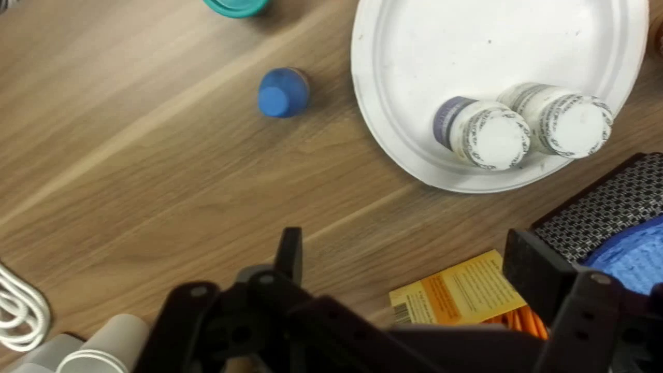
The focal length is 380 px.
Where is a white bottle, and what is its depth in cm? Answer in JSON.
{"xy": [570, 118], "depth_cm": 23.5}
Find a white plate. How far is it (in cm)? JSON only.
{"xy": [441, 49], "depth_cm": 30.1}
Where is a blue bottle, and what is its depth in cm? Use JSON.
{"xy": [284, 86], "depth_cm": 22.2}
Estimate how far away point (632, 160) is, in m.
0.325
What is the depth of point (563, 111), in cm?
23.6
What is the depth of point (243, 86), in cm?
31.4
